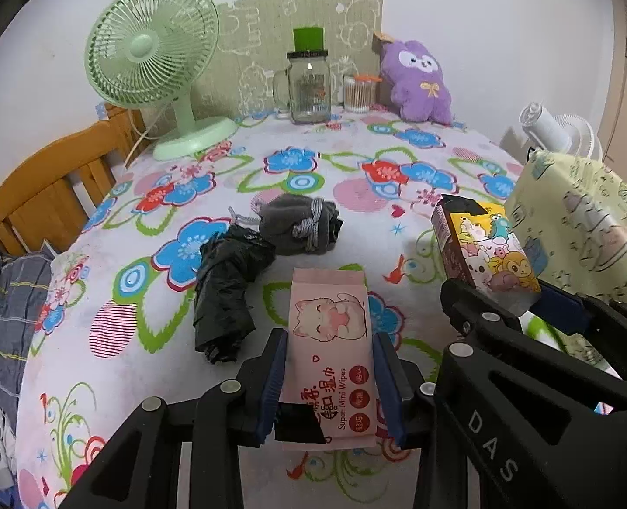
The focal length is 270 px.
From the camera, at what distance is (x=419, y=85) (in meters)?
0.413

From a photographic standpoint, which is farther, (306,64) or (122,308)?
(306,64)

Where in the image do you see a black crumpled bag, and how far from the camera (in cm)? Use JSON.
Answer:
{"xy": [224, 286], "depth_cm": 15.3}

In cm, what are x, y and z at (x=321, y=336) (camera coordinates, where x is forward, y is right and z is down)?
(11.6, 0.3, 3.7)

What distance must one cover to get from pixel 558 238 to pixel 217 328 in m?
0.230

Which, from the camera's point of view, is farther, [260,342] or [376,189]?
[376,189]

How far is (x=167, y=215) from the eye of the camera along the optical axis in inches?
10.67

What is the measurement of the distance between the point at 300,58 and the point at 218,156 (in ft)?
0.702

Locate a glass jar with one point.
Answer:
(307,89)

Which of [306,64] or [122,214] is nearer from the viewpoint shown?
[122,214]

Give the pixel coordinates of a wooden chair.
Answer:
(41,190)

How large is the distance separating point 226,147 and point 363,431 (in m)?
0.424

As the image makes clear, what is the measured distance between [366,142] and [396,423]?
37.5cm

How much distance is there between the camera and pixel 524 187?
151 millimetres

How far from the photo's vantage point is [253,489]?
0.096 metres

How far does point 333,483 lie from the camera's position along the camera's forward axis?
0.098 metres

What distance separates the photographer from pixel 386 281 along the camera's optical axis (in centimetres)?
18.8

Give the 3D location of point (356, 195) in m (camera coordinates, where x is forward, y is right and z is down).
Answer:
(0.266, 0.043, -0.060)

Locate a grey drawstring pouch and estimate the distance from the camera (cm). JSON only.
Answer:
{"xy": [299, 225], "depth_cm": 18.7}

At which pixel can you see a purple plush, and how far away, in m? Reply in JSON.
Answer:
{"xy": [417, 80], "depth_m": 0.412}

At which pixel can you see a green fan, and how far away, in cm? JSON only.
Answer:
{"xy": [159, 72], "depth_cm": 26.4}

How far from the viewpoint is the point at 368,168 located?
1.010ft
